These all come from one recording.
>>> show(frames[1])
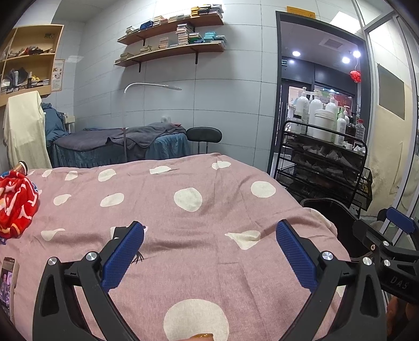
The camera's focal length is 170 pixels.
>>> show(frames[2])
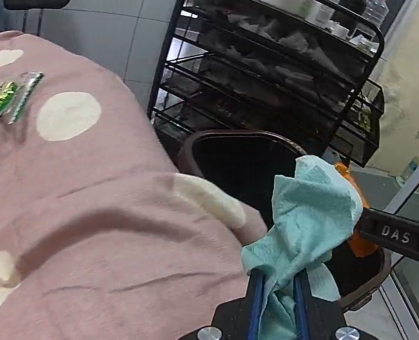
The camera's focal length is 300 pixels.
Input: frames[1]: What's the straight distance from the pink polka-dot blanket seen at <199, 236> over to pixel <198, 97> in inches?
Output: 54.4 inches
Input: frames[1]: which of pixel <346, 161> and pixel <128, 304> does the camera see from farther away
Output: pixel <346, 161>
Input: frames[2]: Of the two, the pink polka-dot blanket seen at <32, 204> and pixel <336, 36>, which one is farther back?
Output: pixel <336, 36>
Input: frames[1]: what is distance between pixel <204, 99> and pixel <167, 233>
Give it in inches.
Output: 53.4 inches
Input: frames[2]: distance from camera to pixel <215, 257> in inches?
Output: 7.2 inches
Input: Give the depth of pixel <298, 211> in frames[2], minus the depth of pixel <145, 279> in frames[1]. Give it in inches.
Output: -1.3 inches
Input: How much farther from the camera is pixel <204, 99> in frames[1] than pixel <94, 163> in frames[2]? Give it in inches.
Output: 45.4 inches
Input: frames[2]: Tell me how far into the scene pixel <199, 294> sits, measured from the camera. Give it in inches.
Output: 6.2 inches
